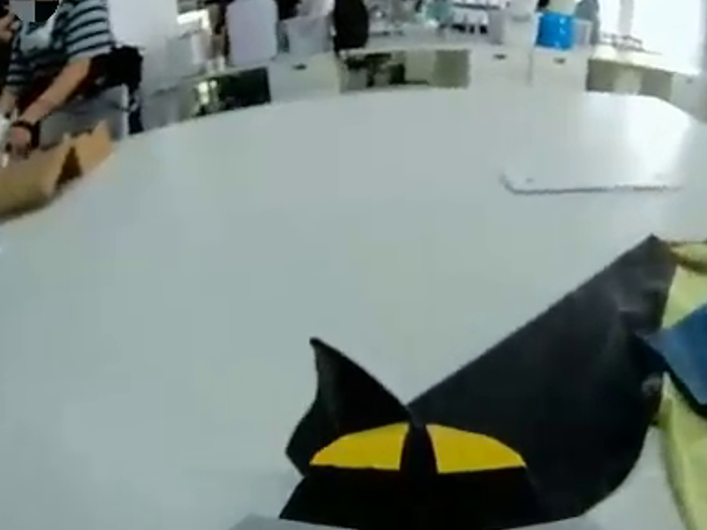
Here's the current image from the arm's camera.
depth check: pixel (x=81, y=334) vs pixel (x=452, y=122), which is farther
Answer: pixel (x=452, y=122)
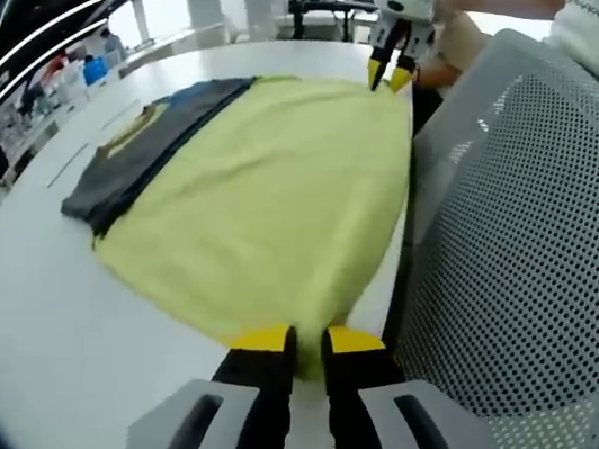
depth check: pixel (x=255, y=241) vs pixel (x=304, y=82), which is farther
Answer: pixel (x=304, y=82)
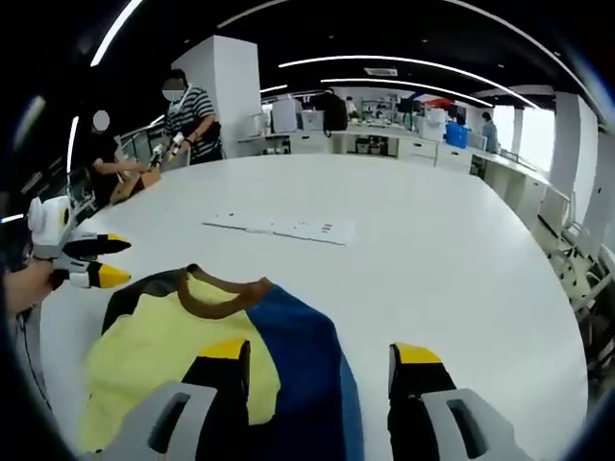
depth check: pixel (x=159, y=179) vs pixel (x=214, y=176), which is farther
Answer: pixel (x=159, y=179)
